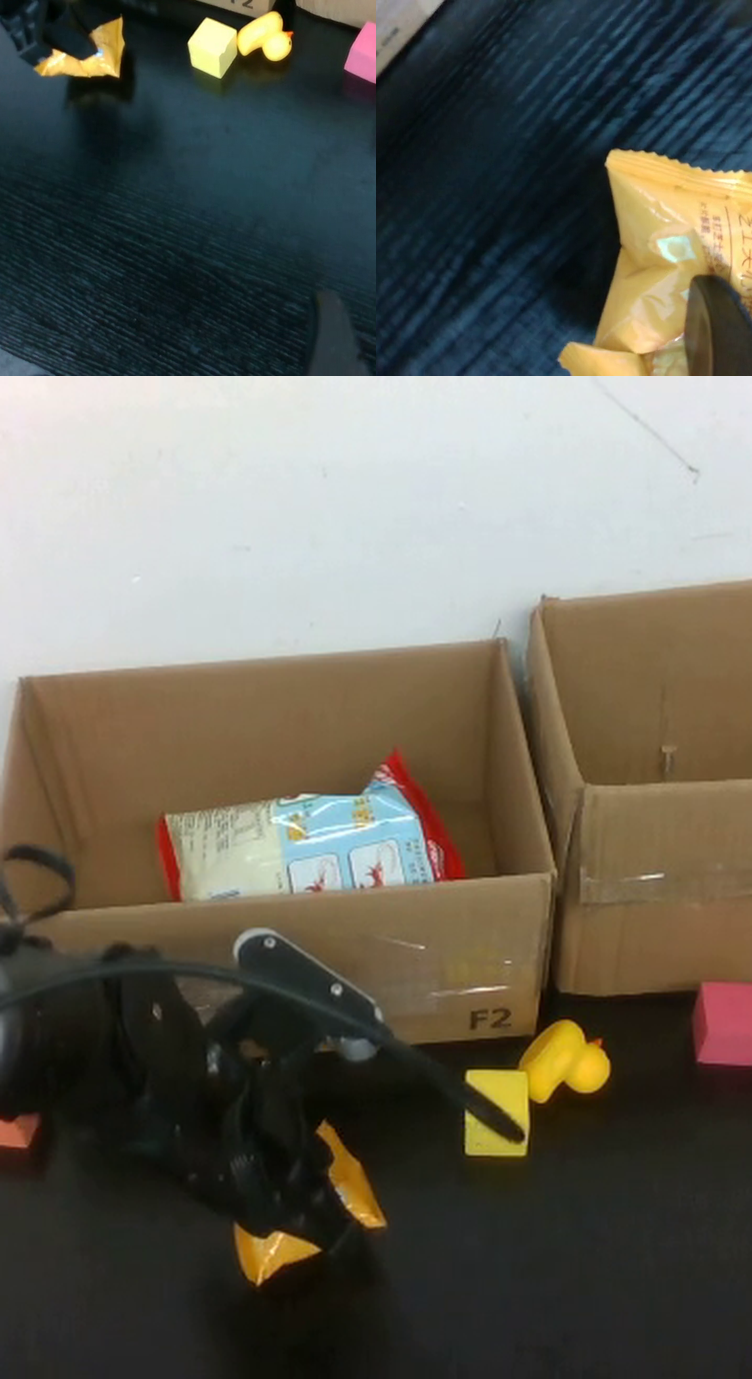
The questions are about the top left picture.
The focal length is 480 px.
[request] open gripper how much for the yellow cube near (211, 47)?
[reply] About 5.1 centimetres
